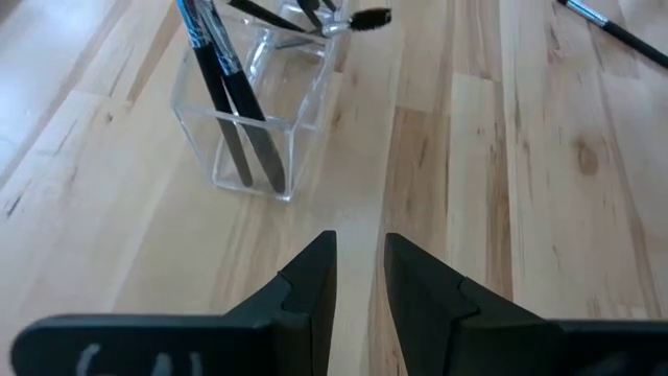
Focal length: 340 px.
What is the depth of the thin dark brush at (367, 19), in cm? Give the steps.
Physical size ≈ 1.6 cm
Edge pixels: (350, 22), (390, 16)
Size in pixels = √((390 − 350)² + (22 − 16)²) = 40 px
Distance = focal length × physical size ÷ size in pixels = 340 × 1.6 ÷ 40 = 13.6 cm
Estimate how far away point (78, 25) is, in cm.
25.3
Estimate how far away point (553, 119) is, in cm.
27.0
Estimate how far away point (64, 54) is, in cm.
24.0
